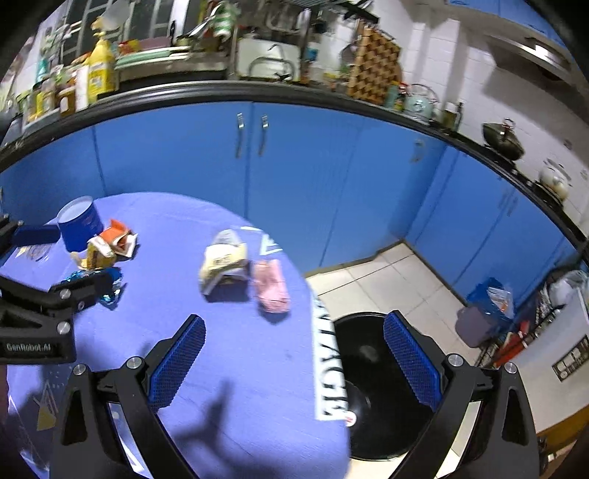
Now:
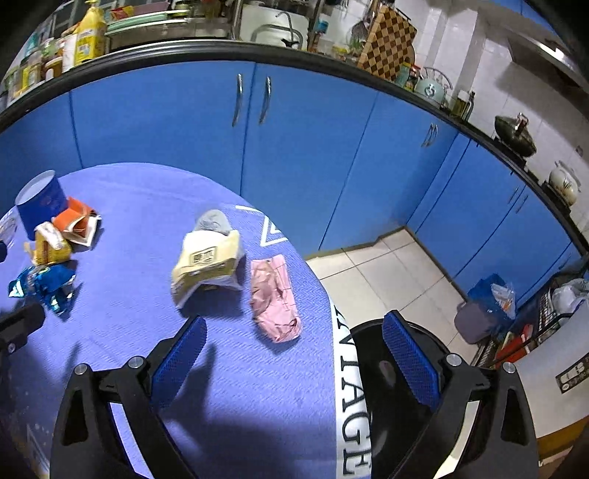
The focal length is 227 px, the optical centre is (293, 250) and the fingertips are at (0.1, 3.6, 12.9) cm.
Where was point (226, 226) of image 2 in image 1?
[236, 241]
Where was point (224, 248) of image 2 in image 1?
[236, 254]
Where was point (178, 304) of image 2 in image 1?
[205, 291]
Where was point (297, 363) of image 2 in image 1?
[287, 330]
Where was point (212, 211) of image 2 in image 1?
[225, 231]
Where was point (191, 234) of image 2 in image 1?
[211, 247]
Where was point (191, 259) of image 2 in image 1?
[214, 263]
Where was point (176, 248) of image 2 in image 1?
[200, 257]
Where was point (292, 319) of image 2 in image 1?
[284, 298]
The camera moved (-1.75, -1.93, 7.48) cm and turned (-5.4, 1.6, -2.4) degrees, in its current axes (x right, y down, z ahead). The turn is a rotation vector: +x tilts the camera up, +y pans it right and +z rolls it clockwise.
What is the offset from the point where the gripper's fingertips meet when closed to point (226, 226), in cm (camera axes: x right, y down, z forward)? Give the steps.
Same point in image 1: (236, 241)
Lens distortion: small
Corrected for the turn = (236, 241) rotated by (5.4, -1.6, 2.4) degrees = (230, 217)
Disparity in y = 217 - 226 = -9 px, too small to triangulate
Depth: about 18.5 cm
Right of the camera: about -5.7 cm
Down from the camera: about -2.0 cm
From the fingertips = (right, down, depth) - fingertips = (-5.7, -2.0, 18.5) - (0.1, 3.6, 12.9) = (-5.8, -5.6, 5.6) cm
Would closing now pinch that exact spot? no
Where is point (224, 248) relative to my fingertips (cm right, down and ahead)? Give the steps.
Same point in image 1: (236, 254)
Lens distortion: small
Corrected for the turn = (236, 254) rotated by (5.4, -1.6, 2.4) degrees = (229, 230)
Disparity in y = 230 - 248 = -18 px
Pixels from centre = 230 - 250 = -20 px
Depth = (focal length * move down - pixels from centre * move ahead) / disparity = (227 * (-1.93) - (-20) * 7.48) / (-18) = (-438.11 - (-149.6)) / (-18) = -288.51 / (-18) = 16.0 cm
Right of the camera: about -5.1 cm
Down from the camera: about -0.1 cm
From the fingertips = (right, down, depth) - fingertips = (-5.1, -0.1, 16.0) - (0.1, 3.6, 12.9) = (-5.2, -3.7, 3.1) cm
Would closing now pinch that exact spot? no
